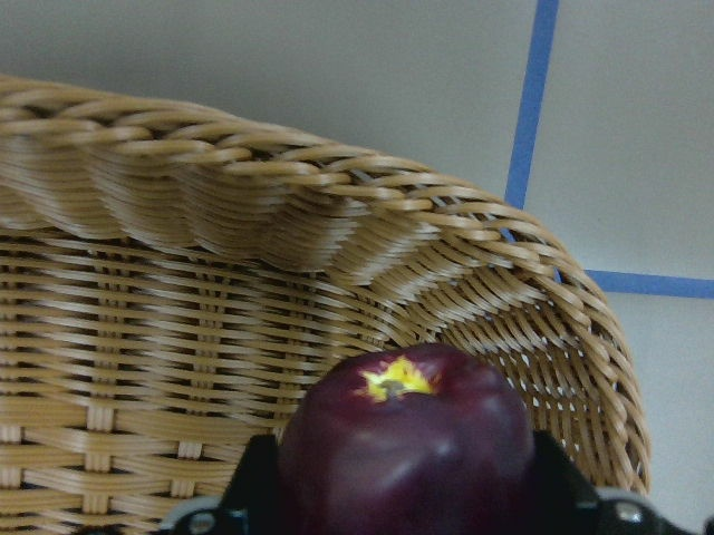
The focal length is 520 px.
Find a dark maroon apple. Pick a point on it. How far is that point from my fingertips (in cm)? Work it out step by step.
Where the fingertips would meet: pixel (398, 457), depth ≈ 16.0 cm
Dark maroon apple: pixel (409, 440), depth ≈ 12.0 cm
Forward = object depth - fingertip depth = 12.0 - 16.0 = -4.0 cm
Right of the fingertips ≈ 0.0 cm
Down from the fingertips ≈ -1.9 cm
Distance = sqrt(forward^2 + right^2 + down^2) = sqrt((-4.0)^2 + 0.0^2 + (-1.9)^2) = 4.4 cm
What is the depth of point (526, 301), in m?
0.179
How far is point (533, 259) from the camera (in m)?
0.161
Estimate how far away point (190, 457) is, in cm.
20.2
